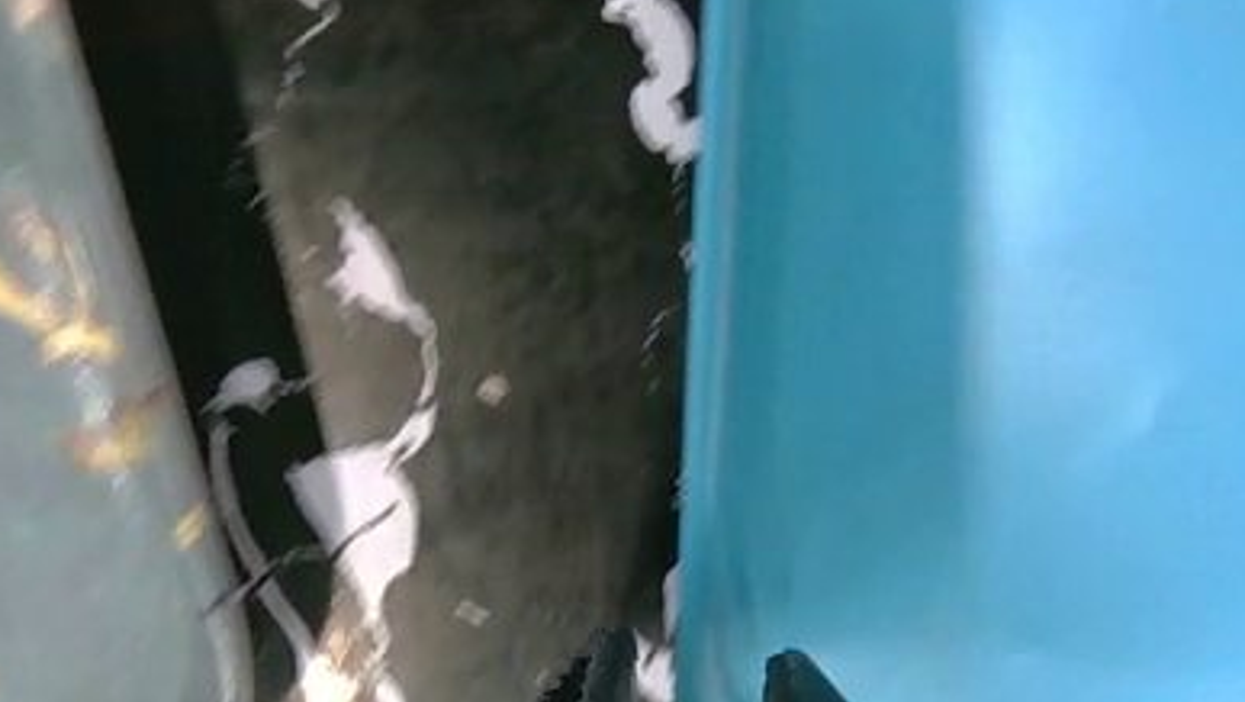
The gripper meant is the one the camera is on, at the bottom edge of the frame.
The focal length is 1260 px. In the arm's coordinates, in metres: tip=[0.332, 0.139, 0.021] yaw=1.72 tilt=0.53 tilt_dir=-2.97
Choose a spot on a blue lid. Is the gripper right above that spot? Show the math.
Blue lid: pixel (1175, 243)
Going straight down, the gripper lands at: (691, 643)
Error right in the picture ≈ 0.055 m
Error up in the picture ≈ 0.049 m
Picture right, in the arm's axes = (cos(yaw), sin(yaw)) = (cos(1.72), sin(1.72)) = (-0.149, 0.989)
Picture up, in the arm's axes = (-sin(yaw), cos(yaw)) = (-0.989, -0.149)
Move = error right × picture right + error up × picture up = 0.055 × (-0.149, 0.989) + 0.049 × (-0.989, -0.149) = (-0.057, 0.047) m
New position = tip + move = (0.332, 0.139) + (-0.057, 0.047) = (0.275, 0.186) m
Distance to move = √((-0.057)² + 0.047²) = 0.074 m
Lined up (within 0.02 m)? 0.074 ≥ 0.02, so no
